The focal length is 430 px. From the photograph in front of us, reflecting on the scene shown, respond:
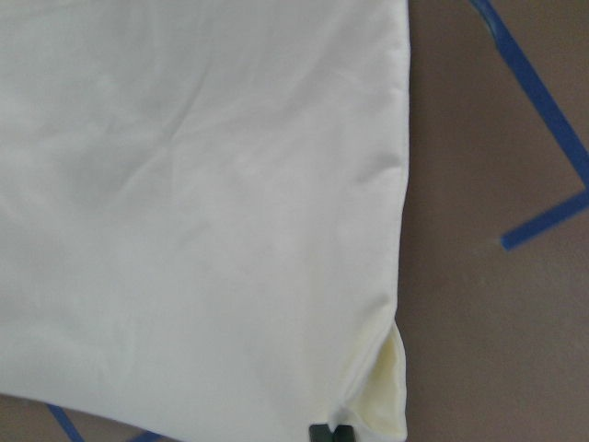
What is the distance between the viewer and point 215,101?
26.8 centimetres

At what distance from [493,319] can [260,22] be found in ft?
0.743

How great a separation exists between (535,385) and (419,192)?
0.440ft

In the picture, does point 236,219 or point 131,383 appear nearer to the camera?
point 236,219

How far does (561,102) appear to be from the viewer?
0.233 meters

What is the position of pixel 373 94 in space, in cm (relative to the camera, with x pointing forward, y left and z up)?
(24.9, -4.5, 7.3)

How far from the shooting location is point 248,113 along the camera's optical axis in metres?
0.265

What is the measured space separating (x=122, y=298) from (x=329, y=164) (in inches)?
6.66

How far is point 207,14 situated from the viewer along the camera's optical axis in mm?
262

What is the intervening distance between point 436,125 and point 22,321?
1.039ft

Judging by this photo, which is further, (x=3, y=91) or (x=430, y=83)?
(x=3, y=91)

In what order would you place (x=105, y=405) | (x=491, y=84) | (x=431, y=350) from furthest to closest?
(x=105, y=405) → (x=431, y=350) → (x=491, y=84)

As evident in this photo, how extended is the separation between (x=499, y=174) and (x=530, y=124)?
0.032 meters

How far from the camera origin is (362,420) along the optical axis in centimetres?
16.6

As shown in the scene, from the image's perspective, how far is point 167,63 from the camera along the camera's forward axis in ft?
0.887

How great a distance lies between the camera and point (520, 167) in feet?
0.791

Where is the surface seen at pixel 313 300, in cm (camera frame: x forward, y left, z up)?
(26.5, -1.1, -5.0)

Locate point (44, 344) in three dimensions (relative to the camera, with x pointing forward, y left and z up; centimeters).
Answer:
(30.9, 18.3, -9.1)

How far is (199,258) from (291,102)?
11.6 centimetres

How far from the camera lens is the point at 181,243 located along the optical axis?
28.1 centimetres

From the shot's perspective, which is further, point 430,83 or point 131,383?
point 131,383

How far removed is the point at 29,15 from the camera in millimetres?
281

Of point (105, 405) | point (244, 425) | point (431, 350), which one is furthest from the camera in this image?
point (105, 405)
